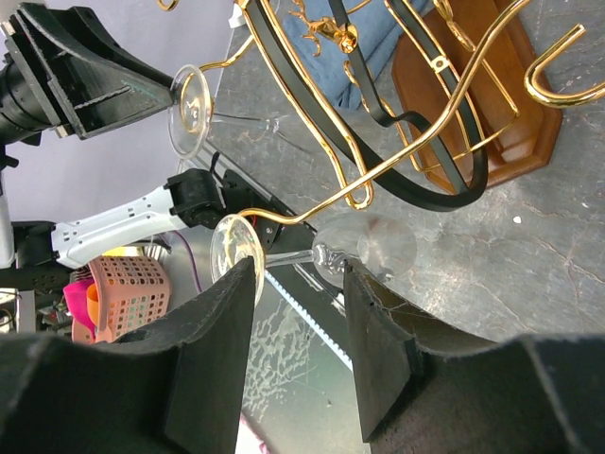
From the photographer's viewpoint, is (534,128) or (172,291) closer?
(534,128)

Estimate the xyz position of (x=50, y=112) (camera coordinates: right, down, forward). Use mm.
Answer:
(-201, -93, 291)

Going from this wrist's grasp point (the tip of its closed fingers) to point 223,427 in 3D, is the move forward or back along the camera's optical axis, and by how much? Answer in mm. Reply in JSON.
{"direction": "back", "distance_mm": 63}

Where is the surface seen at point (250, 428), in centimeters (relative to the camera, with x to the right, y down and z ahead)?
(-9.5, 36.3, 66.4)

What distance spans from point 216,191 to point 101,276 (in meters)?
0.407

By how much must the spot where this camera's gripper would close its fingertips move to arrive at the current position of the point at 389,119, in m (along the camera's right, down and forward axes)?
(0.060, -0.089, 0.095)

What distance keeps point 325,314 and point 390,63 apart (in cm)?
35.0

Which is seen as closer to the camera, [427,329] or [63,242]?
[427,329]

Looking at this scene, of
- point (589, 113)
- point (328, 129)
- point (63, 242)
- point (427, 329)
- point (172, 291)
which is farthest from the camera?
point (172, 291)

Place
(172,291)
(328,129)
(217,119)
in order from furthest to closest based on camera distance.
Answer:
(172,291) > (217,119) > (328,129)

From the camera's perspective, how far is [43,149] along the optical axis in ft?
2.306

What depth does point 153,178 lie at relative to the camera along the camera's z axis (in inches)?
34.39

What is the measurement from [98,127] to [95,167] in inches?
21.62

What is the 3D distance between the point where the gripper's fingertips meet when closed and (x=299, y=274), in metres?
0.434

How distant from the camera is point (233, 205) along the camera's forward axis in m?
0.620

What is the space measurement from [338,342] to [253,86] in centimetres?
47.2

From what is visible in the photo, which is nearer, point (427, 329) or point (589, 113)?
point (427, 329)

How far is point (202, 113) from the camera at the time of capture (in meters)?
0.268

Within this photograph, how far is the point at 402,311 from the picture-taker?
0.299 feet

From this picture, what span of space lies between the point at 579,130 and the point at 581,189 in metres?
0.052

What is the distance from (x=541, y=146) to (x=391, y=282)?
0.220 m

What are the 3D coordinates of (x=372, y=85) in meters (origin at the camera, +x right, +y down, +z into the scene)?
(0.047, -0.094, 0.243)

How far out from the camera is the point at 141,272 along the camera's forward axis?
0.882 meters

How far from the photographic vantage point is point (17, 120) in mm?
318

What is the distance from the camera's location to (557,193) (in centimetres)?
33.6

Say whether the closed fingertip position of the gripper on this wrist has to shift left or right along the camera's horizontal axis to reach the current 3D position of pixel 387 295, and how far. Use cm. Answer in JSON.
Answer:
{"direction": "right", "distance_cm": 2.5}

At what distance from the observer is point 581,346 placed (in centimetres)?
3.4
